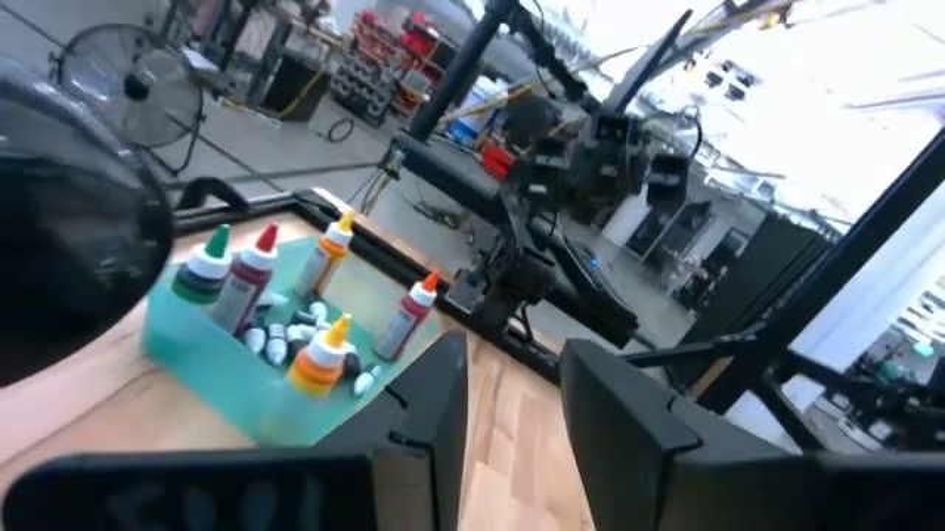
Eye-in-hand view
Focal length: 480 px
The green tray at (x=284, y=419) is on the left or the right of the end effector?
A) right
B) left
B)
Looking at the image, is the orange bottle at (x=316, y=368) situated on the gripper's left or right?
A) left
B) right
A)
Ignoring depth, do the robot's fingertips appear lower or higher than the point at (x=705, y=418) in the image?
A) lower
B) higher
B)
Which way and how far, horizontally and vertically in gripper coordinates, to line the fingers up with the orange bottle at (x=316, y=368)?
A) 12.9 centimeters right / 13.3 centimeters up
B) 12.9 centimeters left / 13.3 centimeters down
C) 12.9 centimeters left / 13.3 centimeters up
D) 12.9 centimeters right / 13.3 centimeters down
B)
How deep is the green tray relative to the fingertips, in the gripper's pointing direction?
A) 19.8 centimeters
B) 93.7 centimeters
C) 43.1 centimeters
A)
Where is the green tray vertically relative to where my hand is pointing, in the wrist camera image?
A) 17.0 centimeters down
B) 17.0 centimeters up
A)
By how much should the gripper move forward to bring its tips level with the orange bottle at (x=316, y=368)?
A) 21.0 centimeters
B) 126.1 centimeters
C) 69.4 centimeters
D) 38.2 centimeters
A)
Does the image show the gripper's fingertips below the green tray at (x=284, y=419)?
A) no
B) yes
A)
